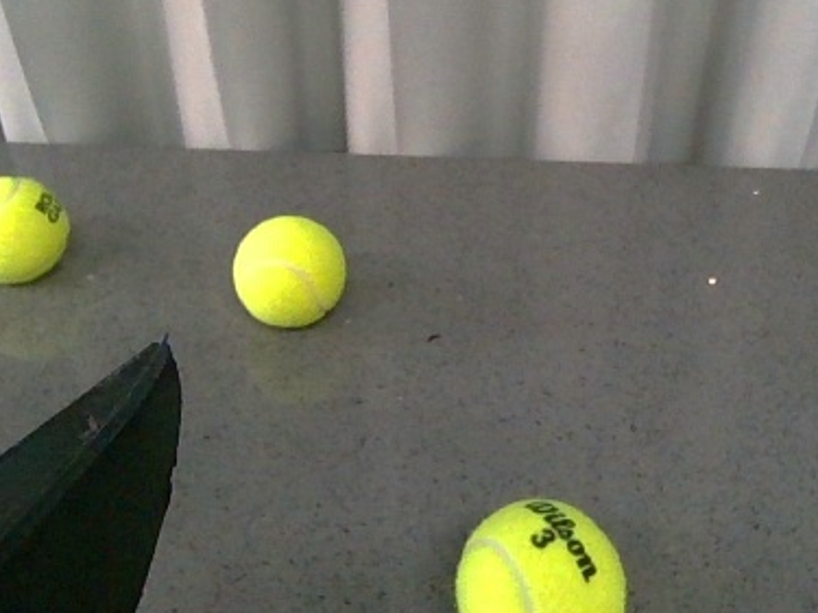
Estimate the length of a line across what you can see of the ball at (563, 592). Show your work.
True size: about 6.6 cm
Opposite edges: (456, 592), (624, 592)
Size in pixels = 624 - 456 = 168 px
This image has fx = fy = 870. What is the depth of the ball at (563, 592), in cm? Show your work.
Depth = focal length * true size / size in pixels = 870 * 6.6 / 168 = 34.2 cm
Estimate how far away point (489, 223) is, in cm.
64.1
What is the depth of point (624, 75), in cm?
68.9
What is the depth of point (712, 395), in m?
0.49
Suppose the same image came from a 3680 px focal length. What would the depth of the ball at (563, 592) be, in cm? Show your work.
Depth = focal length * true size / size in pixels = 3680 * 6.6 / 168 = 144.6 cm
